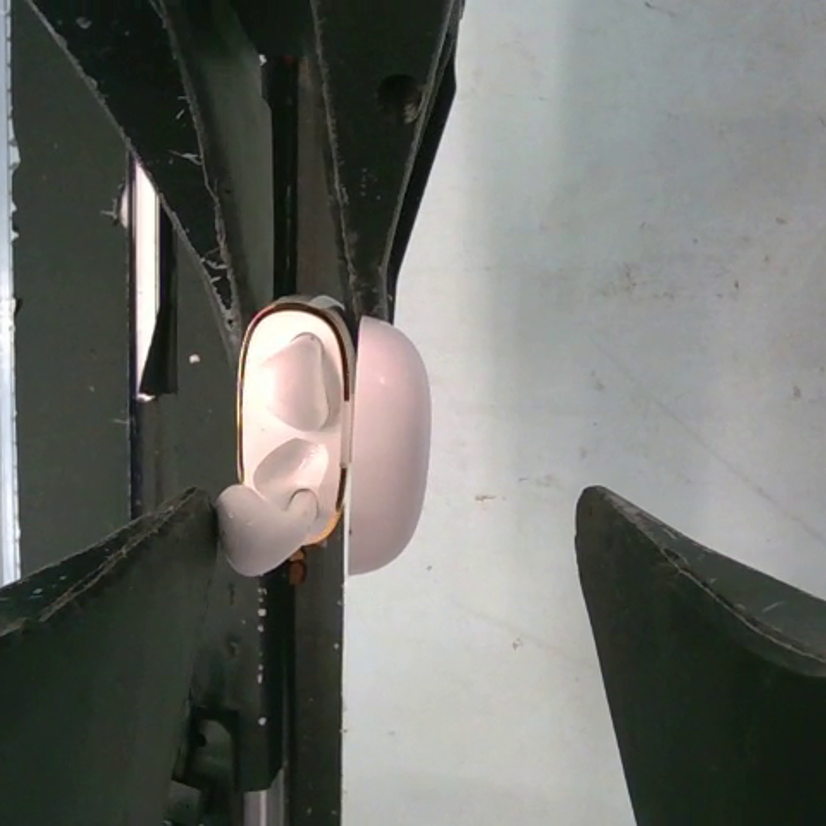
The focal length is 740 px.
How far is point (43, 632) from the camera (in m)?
0.080
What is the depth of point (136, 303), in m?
0.314
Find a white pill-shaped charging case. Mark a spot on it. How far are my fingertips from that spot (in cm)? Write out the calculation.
Where the fingertips would meet: at (393, 503), depth ≈ 14.9 cm
White pill-shaped charging case: at (332, 386), depth ≈ 15.0 cm
Ahead = object depth - fingertip depth = 15.0 - 14.9 = 0.1 cm
Right of the fingertips ≈ -1.2 cm
Down from the fingertips ≈ -2.3 cm
Total distance = sqrt(ahead^2 + right^2 + down^2) = sqrt(0.1^2 + (-1.2)^2 + (-2.3)^2) = 2.6 cm
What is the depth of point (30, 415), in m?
0.329
